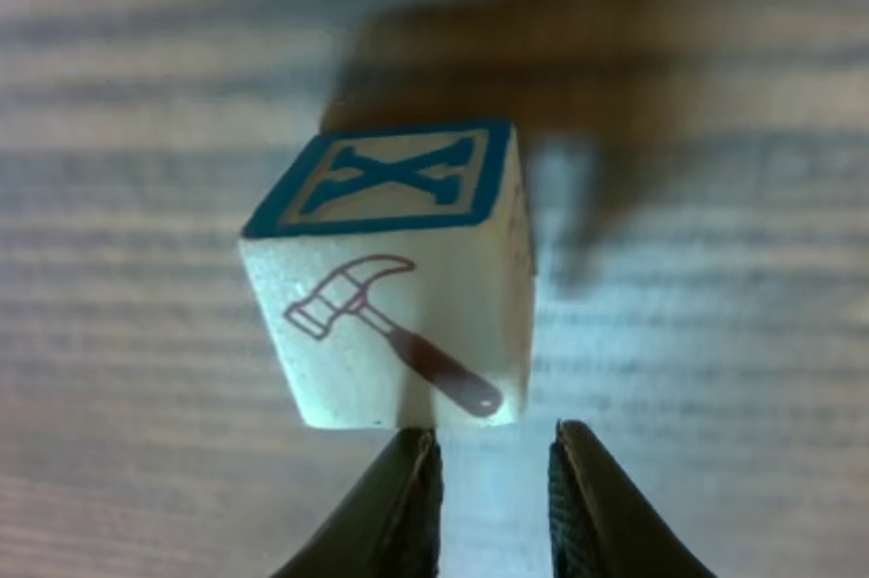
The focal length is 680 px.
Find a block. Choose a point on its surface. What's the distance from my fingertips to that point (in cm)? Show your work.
Where the fingertips would meet: at (489, 458), depth ≈ 9.5 cm
Block: at (387, 263), depth ≈ 7.5 cm
Ahead = object depth - fingertip depth = 7.5 - 9.5 = -2.0 cm
Right of the fingertips ≈ -1.1 cm
Down from the fingertips ≈ -2.9 cm
Straight-line distance = √(ahead² + right² + down²) = √((-2.0)² + (-1.1)² + (-2.9)²) = 3.7 cm
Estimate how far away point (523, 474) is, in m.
0.135
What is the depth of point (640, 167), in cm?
9.8
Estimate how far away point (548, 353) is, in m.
0.118
